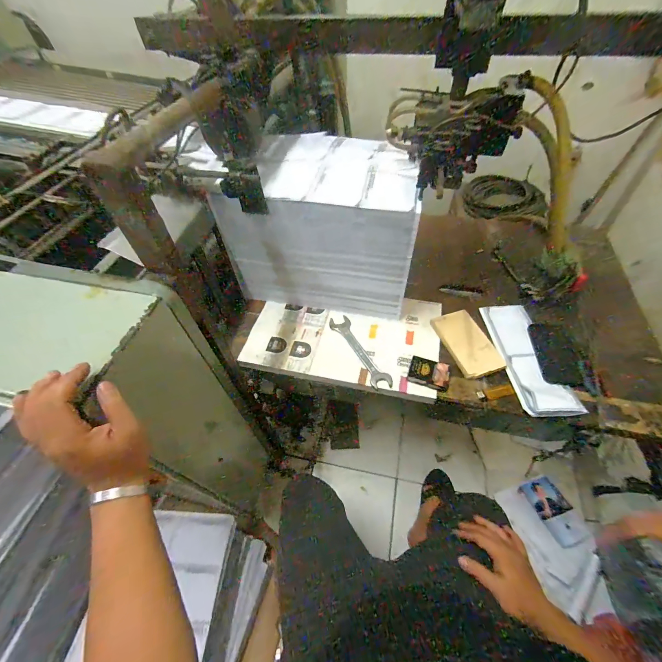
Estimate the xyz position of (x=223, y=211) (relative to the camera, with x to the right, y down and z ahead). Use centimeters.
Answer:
(-22.9, -25.6, 65.8)

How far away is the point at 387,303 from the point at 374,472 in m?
0.638

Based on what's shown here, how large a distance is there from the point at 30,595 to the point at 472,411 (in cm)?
104.9

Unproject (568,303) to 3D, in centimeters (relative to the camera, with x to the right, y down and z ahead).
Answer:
(57.3, -6.6, 74.3)

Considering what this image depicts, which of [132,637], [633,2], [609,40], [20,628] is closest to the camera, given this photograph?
[132,637]

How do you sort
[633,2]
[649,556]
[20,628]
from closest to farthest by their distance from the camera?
[20,628]
[649,556]
[633,2]

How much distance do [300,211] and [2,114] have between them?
2.426ft

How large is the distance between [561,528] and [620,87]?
4.682 feet

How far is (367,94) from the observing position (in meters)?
1.050

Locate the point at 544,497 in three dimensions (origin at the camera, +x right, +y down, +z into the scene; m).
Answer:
(0.656, 0.510, 0.945)

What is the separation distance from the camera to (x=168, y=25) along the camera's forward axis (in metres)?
0.581

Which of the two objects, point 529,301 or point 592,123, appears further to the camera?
point 592,123

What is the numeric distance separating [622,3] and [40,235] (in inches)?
75.08

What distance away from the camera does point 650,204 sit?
3.607ft

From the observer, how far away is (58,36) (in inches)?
45.87

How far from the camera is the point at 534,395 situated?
0.661 metres

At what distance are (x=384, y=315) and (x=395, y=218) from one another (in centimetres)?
28.9

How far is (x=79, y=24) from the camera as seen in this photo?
1.161 meters

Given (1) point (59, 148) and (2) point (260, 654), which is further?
(2) point (260, 654)

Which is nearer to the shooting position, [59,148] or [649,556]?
[59,148]

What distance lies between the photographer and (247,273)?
789mm

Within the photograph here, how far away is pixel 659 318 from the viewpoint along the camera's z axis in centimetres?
117.0

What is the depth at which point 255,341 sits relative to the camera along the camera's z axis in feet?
2.592
